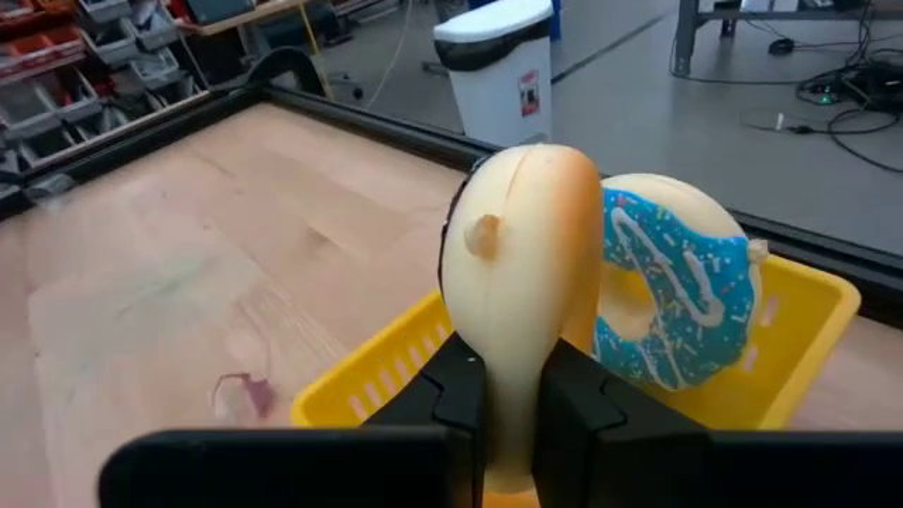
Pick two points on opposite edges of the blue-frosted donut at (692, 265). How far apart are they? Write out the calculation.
Physical span ~ 5.9 cm
Edges: (670, 389), (681, 222)
Apparent span = sqrt((681 - 670)**2 + (389 - 222)**2) = 167 px
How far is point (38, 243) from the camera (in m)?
0.426
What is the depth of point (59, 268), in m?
0.380
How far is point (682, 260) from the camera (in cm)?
14.6
